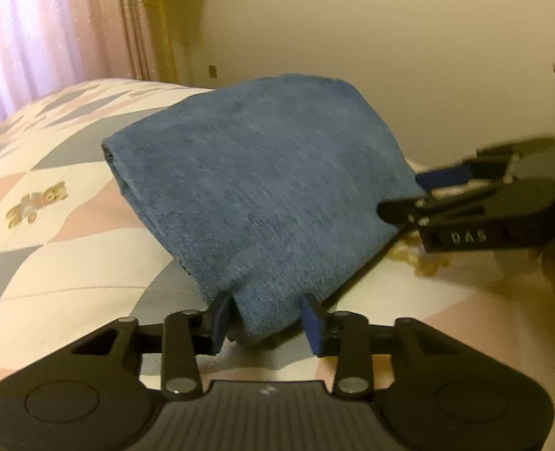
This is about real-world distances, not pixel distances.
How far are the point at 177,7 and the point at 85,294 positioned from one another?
2.057 m

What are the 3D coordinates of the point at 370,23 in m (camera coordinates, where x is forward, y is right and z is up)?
(0.885, 0.359, 0.772)

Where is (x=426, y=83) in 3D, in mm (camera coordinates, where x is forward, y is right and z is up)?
(886, 551, 522)

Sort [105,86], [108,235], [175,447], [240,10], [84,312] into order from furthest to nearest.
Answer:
1. [240,10]
2. [105,86]
3. [108,235]
4. [84,312]
5. [175,447]

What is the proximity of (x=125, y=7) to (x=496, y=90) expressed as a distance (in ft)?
5.951

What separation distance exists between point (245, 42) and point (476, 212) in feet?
5.268

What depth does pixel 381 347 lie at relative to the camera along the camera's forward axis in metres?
0.089

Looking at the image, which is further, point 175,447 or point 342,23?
point 342,23

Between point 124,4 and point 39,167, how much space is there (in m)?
1.587

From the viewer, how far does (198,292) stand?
0.462 ft

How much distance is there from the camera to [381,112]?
1.099 m

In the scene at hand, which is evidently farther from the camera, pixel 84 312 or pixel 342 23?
pixel 342 23

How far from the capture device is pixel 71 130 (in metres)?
0.290

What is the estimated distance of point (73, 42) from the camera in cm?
108.2

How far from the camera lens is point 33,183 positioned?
0.222m

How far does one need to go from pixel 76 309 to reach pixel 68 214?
0.098m

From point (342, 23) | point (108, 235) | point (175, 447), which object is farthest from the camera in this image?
point (342, 23)

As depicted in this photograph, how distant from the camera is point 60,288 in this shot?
139 mm

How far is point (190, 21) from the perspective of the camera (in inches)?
59.09

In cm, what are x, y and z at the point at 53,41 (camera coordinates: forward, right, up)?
(98.2, -119.1, 101.2)

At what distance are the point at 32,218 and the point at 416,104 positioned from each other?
3.842 feet

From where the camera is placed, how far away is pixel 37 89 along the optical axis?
1056 millimetres

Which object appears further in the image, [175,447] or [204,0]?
[204,0]
